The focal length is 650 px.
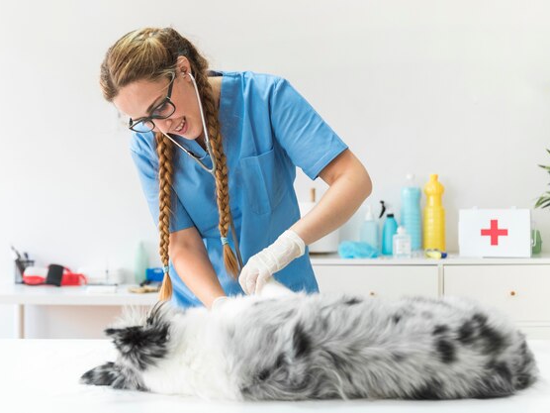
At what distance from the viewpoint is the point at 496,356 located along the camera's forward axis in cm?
89

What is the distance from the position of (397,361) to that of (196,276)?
0.80 meters

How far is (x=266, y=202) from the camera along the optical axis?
5.35 feet

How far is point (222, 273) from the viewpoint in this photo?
1673 millimetres

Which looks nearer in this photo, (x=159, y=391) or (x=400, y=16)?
(x=159, y=391)

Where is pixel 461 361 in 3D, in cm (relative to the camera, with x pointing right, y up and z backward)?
(25, -21, -87)

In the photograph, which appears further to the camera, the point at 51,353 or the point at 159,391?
the point at 51,353

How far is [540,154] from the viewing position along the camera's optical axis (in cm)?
315

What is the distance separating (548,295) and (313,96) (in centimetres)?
140

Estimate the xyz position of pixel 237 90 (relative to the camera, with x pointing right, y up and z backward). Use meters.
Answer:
(-0.09, 0.29, -1.62)

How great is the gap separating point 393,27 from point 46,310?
220cm

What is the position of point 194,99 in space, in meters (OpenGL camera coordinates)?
(-0.19, 0.25, -1.50)

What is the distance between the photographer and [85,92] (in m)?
3.28

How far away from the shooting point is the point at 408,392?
0.87 meters

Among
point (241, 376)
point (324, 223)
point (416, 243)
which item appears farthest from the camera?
point (416, 243)

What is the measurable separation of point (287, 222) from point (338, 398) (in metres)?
0.85

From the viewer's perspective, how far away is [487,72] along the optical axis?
3171mm

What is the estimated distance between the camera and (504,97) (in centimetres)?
317

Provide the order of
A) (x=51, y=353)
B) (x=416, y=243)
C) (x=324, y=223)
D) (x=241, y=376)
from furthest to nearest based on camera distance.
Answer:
(x=416, y=243)
(x=324, y=223)
(x=51, y=353)
(x=241, y=376)

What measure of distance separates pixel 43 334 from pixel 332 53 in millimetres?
1998

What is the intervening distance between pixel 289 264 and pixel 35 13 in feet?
7.66

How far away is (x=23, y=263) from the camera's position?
10.4ft

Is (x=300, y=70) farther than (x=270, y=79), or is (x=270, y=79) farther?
(x=300, y=70)
